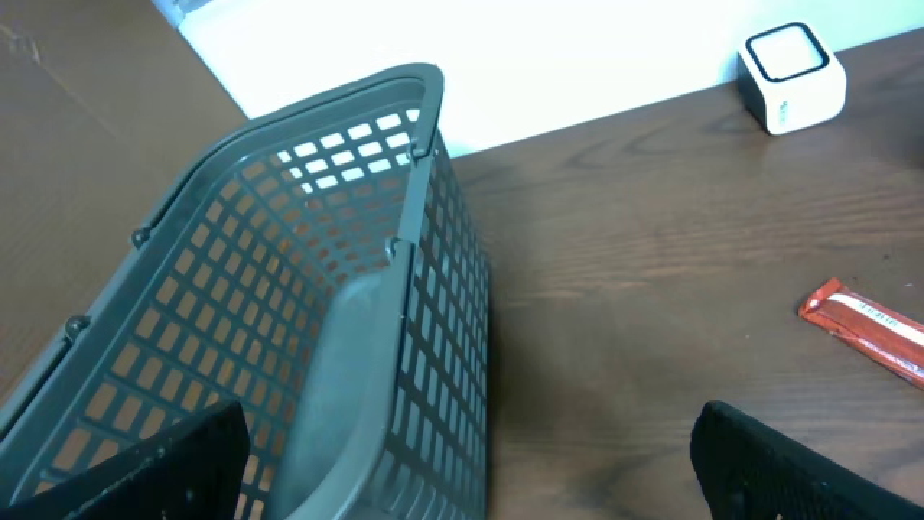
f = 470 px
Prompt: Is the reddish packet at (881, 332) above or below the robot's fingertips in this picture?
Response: above

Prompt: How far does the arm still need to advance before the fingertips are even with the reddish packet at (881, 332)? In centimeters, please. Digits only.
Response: 24.7

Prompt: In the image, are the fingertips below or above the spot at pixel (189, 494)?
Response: above

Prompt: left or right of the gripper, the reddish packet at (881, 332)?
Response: right

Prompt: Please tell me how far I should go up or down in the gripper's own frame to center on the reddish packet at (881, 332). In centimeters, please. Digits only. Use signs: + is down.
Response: 15.0

